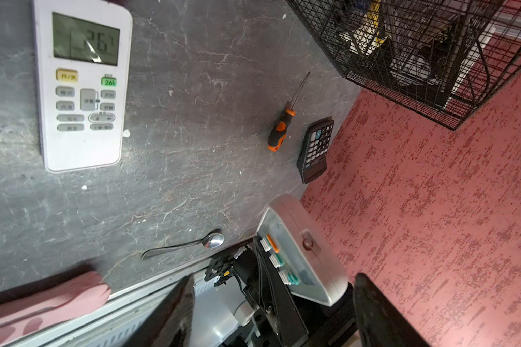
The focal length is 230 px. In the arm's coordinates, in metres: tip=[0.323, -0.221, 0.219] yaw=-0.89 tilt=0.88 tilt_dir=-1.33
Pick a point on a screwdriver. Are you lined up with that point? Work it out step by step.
Screwdriver: pixel (281, 131)
Going straight down, the gripper lands at: (94, 100)
Offset right in the picture: about 0.231 m
Offset up in the picture: about -0.171 m
Picture right, in the arm's axes = (cos(yaw), sin(yaw)) = (cos(-0.89), sin(-0.89)) = (0.629, -0.777)
Picture up, in the arm's axes = (-sin(yaw), cos(yaw)) = (0.777, 0.629)
Move = offset right * picture right + offset up * picture up = 0.231 * (0.629, -0.777) + (-0.171) * (0.777, 0.629) = (0.012, -0.287) m
New position = tip + move = (0.323, -0.221) + (0.012, -0.287) = (0.335, -0.508) m
Distance to move = sqrt(0.012^2 + (-0.287)^2) = 0.287 m
Lined up (within 0.02 m)? 0.287 >= 0.02, so no
